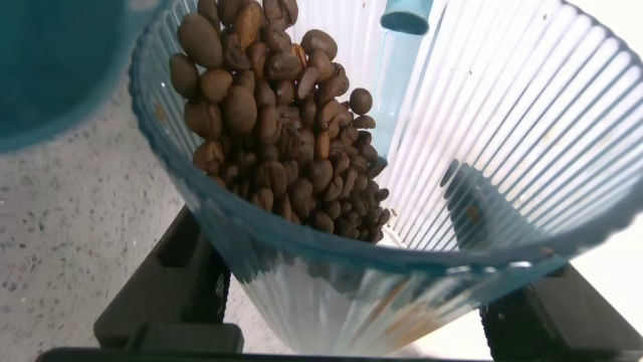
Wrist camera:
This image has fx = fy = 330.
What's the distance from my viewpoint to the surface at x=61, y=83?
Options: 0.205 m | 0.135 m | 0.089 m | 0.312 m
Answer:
0.135 m
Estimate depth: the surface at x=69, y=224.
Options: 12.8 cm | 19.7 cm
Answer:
19.7 cm
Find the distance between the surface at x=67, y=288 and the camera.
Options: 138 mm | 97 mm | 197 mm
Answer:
197 mm
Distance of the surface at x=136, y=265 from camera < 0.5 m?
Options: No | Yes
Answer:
Yes
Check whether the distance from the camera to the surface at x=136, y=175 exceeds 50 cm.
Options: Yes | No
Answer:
No
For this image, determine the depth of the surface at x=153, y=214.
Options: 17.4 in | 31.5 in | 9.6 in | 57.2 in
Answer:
9.6 in
